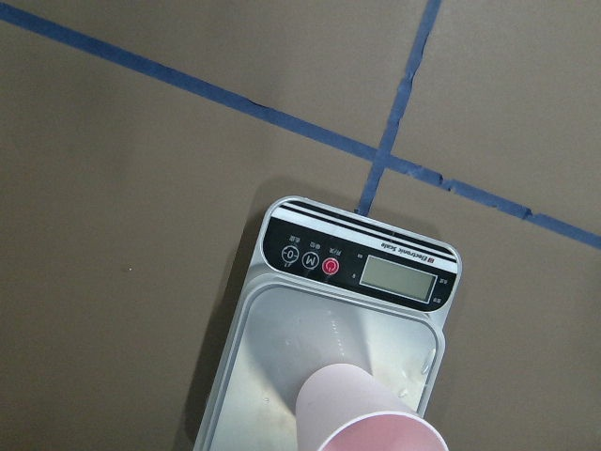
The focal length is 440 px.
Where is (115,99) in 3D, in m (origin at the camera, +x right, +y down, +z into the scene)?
(-0.120, -0.083, 0.282)

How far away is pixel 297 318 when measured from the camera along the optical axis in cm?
28.6

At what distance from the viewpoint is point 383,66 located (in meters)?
0.308

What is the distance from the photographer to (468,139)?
1.065ft

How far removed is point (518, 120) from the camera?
1.080 feet

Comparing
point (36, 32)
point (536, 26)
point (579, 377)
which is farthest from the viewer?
point (579, 377)

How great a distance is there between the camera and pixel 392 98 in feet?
1.023

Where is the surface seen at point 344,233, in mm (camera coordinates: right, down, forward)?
(30, 4, 299)

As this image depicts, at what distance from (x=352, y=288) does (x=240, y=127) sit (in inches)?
5.32

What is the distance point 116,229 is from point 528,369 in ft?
1.107

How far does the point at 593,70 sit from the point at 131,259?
370 mm

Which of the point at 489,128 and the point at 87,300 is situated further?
the point at 489,128

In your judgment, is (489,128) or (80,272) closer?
(80,272)

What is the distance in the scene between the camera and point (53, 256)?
0.944 feet

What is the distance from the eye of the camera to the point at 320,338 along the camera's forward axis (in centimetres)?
29.0

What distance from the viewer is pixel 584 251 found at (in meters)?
0.353

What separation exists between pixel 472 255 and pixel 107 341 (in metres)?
0.274

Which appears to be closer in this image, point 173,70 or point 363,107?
point 173,70

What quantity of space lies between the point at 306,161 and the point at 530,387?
0.264 m

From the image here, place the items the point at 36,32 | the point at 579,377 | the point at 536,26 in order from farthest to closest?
the point at 579,377 → the point at 536,26 → the point at 36,32

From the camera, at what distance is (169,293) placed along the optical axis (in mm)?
303

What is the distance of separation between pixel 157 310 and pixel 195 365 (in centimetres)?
4.9

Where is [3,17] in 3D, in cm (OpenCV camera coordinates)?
(-18.3, -13.0, 26.6)
